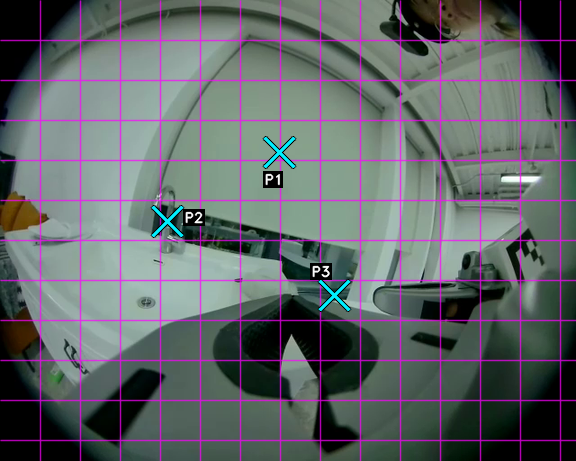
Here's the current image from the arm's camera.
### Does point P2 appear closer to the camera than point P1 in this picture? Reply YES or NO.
YES

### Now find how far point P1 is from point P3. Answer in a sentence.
The distance is about 134.4 cm.

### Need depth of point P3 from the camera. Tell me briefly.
Roughly 124.9 cm.

